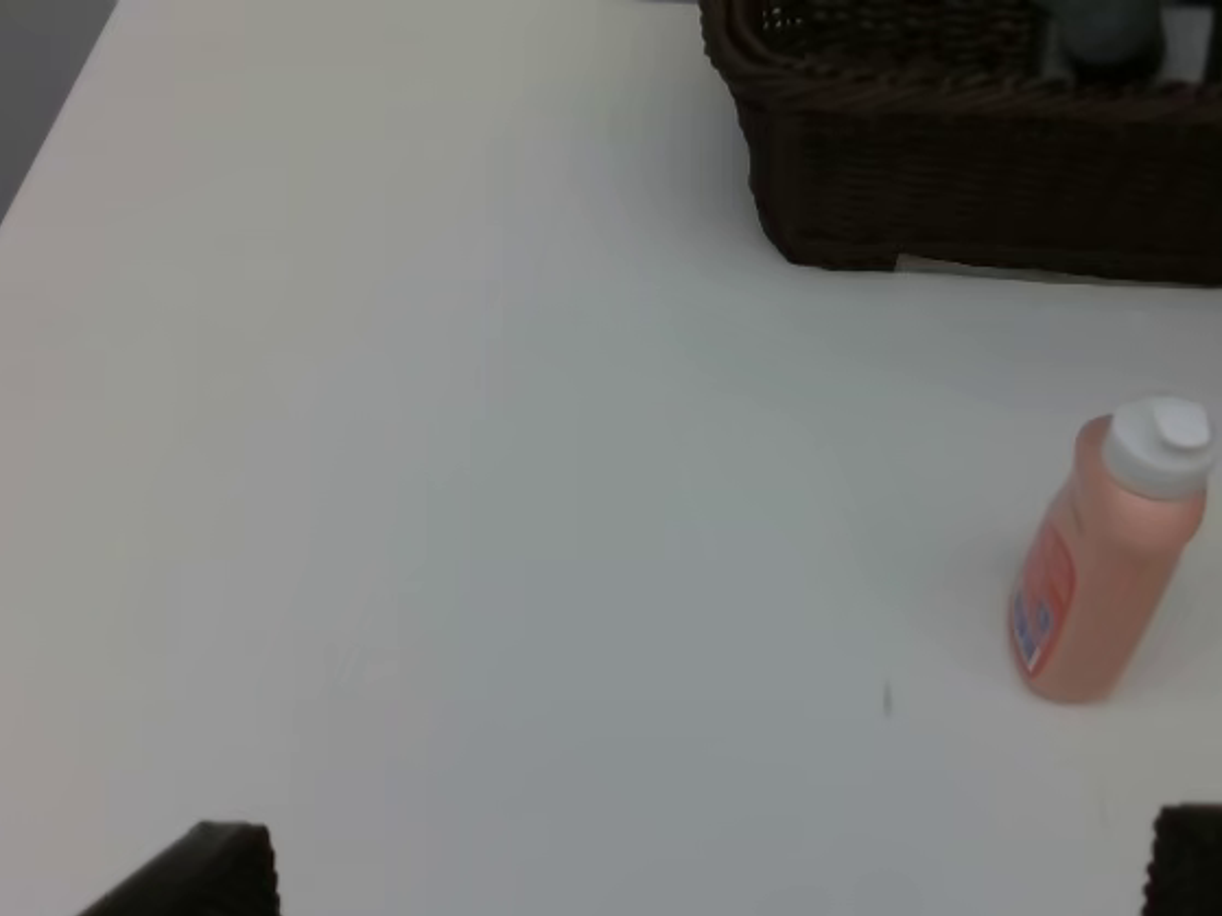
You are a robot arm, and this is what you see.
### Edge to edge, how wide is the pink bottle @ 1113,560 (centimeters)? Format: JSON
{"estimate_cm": 4}

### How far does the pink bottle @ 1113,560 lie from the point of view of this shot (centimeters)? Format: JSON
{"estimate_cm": 35}

